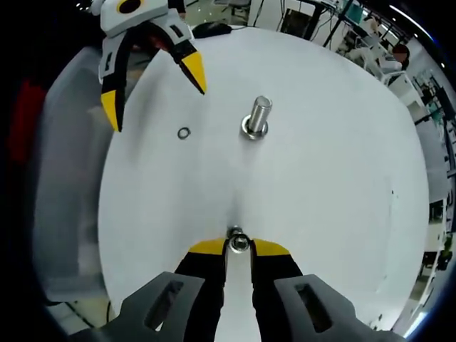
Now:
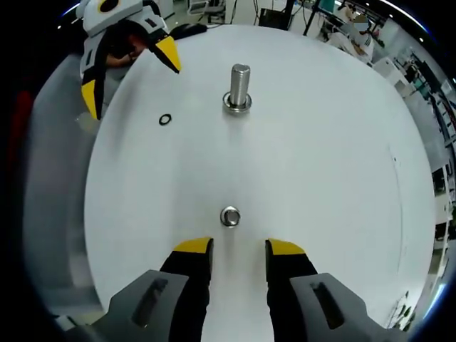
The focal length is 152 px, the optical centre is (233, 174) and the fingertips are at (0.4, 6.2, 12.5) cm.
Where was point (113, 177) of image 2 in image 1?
[130, 182]
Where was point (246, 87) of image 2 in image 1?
[266, 117]
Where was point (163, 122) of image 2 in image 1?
[182, 135]
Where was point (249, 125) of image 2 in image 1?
[263, 150]
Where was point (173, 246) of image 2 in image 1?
[188, 247]
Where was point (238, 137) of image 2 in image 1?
[252, 161]
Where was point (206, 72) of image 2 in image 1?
[227, 85]
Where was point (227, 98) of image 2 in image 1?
[245, 122]
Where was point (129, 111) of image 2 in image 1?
[147, 116]
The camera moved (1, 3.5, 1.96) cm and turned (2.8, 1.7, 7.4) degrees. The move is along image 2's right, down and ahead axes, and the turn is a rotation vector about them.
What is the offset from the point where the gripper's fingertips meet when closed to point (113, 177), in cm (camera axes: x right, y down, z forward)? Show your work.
Match in image 1: (130, 182)
Lens distortion: too large to triangulate
Depth by eye ≈ 15.4 cm
Right of the camera ≈ -15.8 cm
Down from the camera ≈ 0.4 cm
From the fingertips = (right, down, depth) - fingertips = (-15.8, 0.4, 15.4) - (0.4, 6.2, 12.5) = (-16.2, -5.8, 2.9) cm
If I closed now, would that point be between the fingertips? no
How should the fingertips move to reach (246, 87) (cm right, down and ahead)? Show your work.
Match in image 1: (266, 117)
Lens distortion: too large to triangulate
Depth by eye ≈ 14.4 cm
Right of the camera ≈ 1.5 cm
Down from the camera ≈ -9.4 cm
From the fingertips = (right, down, depth) - fingertips = (1.5, -9.4, 14.4) - (0.4, 6.2, 12.5) = (1.1, -15.6, 1.9) cm
If I closed now, would that point be between the fingertips? no
